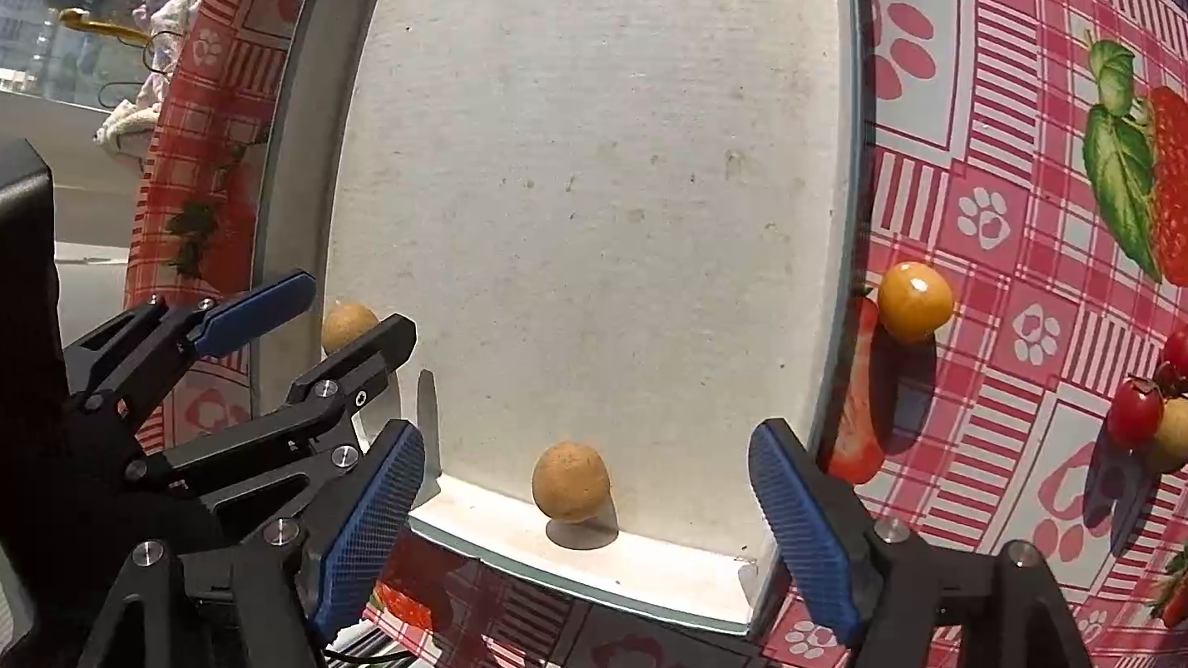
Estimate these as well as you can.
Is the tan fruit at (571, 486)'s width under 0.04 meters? Yes.
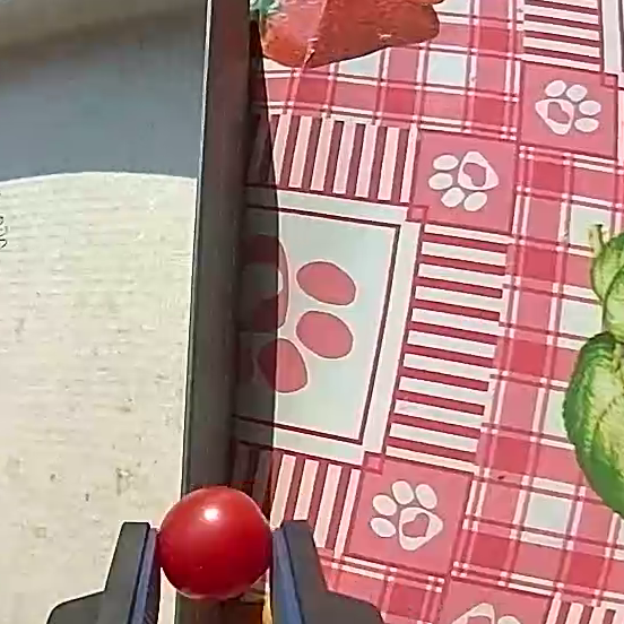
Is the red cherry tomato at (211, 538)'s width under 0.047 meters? Yes.
